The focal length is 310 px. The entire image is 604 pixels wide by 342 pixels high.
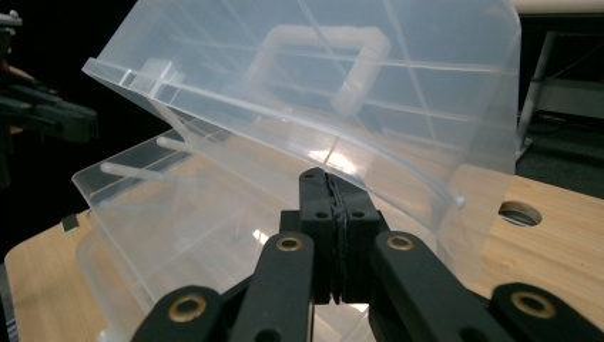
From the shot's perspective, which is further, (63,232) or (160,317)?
(63,232)

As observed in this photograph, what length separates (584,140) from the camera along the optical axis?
1.599 m

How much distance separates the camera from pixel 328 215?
3.15 inches

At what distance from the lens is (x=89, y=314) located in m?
0.362

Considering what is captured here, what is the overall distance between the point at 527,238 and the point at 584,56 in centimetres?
160.9

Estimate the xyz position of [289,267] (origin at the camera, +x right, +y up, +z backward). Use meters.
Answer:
(-0.002, -0.019, -0.062)

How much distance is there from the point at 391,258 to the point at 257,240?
0.268m

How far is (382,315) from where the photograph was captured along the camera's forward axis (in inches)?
2.75

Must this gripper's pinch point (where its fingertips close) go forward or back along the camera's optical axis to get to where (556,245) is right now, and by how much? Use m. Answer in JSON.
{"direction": "forward", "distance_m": 0.243}

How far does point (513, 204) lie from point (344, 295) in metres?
0.441

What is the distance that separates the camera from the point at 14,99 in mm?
268

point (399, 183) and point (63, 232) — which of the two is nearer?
point (399, 183)

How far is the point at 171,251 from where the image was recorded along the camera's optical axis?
330 mm

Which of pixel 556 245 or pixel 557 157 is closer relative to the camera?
pixel 556 245

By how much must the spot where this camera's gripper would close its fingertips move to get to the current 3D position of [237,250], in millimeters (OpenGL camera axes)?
(-74, -74, -203)

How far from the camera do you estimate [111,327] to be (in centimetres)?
23.4

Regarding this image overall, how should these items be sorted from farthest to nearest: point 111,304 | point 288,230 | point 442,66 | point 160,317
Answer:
point 111,304, point 442,66, point 288,230, point 160,317

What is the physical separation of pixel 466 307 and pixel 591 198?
506mm

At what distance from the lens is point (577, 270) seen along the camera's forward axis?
1.071 feet

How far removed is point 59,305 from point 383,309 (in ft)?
1.518

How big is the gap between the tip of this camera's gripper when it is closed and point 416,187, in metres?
0.034

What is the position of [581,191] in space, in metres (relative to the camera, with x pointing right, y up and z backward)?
(1.199, -0.089, -1.315)

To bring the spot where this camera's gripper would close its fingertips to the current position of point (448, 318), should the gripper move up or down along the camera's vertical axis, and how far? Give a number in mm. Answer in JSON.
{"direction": "down", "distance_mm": 17}

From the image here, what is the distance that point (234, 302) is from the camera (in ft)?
0.203

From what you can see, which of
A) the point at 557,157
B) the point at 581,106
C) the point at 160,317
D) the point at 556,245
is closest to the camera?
the point at 160,317

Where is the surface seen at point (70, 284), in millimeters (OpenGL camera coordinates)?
(-304, -150, -405)

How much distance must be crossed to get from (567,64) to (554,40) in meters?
0.310
